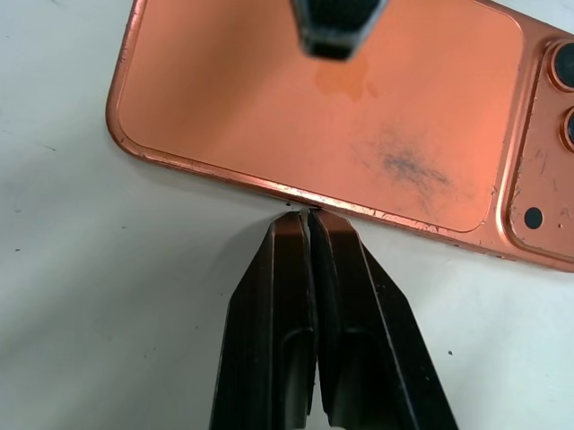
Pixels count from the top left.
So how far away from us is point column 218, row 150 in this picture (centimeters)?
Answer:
9.3 cm.
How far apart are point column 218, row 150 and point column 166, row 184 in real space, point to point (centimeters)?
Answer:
1.7 cm.
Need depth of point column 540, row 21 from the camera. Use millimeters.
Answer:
114 mm.
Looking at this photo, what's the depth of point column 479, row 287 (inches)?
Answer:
4.4 in.
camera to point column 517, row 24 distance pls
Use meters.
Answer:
0.112 m.
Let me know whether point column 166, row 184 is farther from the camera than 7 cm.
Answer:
Yes.
